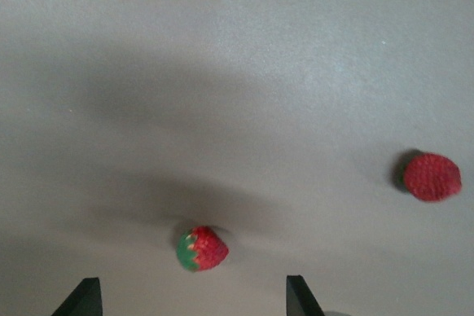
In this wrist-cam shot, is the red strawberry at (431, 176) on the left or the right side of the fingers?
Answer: From what I can see, right.
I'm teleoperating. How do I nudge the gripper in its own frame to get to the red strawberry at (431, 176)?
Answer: Go 143 mm to the right, 52 mm up and 33 mm forward.
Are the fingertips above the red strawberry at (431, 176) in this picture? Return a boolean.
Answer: False.
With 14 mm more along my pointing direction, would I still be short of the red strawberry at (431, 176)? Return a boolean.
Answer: true
